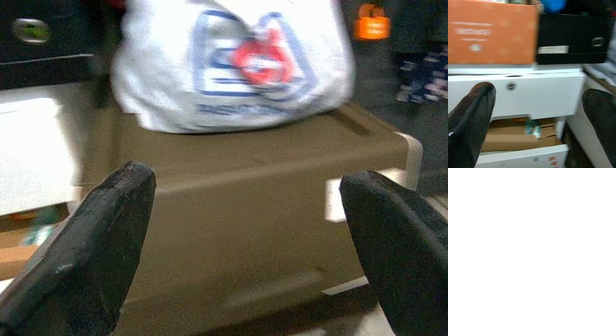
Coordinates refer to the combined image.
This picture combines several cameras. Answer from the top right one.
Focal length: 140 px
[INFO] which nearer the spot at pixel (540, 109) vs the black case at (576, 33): black case at (576, 33)
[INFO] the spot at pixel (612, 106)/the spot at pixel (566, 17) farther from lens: spot at pixel (566, 17)
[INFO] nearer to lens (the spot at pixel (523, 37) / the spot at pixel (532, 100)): spot at pixel (523, 37)
